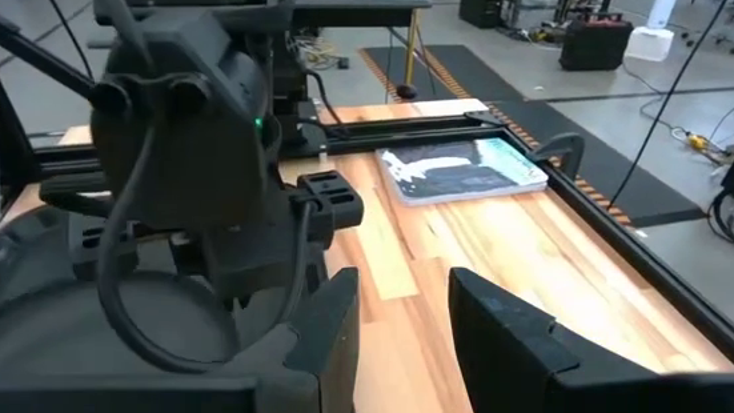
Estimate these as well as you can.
In terms of depth, which comes first from the camera: point (360, 9) or point (674, 93)?
point (360, 9)
In terms of depth, which comes first from the camera: point (168, 207) or point (404, 321)?
point (168, 207)
If you measured from the camera, would point (649, 340) or point (473, 368) be closer?
point (473, 368)
